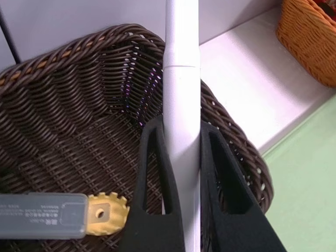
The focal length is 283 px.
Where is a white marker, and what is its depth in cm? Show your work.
Position in the image: (181, 78)
Endpoints: (163, 121), (200, 121)
Span in the image = 200 − 163 = 37 px
Actual span ≈ 2.0 cm
Distance from the camera = focal length × actual span / span in the image = 283 × 2.0 / 37 = 15.3 cm
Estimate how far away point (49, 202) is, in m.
0.236
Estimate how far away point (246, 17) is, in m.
0.421
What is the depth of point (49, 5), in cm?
19.0
